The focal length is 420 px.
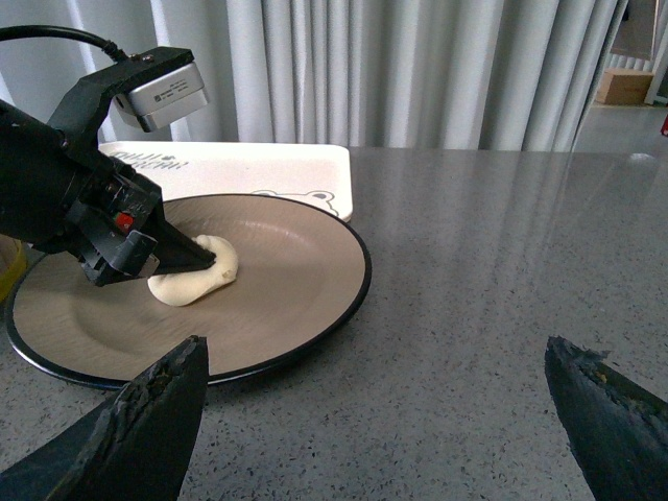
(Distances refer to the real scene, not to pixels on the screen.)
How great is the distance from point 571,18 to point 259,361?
2.172ft

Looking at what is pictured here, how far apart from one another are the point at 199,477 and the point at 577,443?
0.177 meters

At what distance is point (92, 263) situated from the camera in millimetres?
236

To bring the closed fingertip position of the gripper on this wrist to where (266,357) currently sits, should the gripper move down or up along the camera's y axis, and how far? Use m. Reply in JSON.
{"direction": "down", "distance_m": 0.029}

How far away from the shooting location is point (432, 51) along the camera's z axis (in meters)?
0.646

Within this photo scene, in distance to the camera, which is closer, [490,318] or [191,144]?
[490,318]

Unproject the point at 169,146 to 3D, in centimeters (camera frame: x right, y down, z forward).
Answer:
(-26.7, -17.7, 67.0)

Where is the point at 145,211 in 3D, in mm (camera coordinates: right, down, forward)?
(-108, -25, 237)

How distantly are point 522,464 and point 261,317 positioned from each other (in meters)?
0.172

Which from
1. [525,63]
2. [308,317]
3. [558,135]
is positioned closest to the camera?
[308,317]

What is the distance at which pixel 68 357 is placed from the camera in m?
0.207

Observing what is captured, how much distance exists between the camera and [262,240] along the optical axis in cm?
35.3

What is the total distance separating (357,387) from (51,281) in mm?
207

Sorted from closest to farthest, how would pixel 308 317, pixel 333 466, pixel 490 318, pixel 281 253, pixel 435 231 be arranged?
pixel 333 466, pixel 308 317, pixel 490 318, pixel 281 253, pixel 435 231

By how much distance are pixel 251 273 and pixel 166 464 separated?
244mm

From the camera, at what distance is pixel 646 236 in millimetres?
432

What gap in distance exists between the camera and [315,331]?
227mm

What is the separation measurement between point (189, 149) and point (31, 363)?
0.510m

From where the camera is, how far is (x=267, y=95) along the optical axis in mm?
664

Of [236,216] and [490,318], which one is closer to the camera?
[490,318]

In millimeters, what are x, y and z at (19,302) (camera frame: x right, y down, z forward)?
(-183, 27, 239)

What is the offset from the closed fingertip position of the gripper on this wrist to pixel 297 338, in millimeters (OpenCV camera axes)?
(-28, 22, 125)

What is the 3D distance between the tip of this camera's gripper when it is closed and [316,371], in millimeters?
170

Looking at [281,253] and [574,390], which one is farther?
[281,253]

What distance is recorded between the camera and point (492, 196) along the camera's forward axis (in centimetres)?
52.5

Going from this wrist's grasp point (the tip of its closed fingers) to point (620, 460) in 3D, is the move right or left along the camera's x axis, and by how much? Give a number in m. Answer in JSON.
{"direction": "right", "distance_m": 0.045}

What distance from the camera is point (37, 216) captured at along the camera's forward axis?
215mm
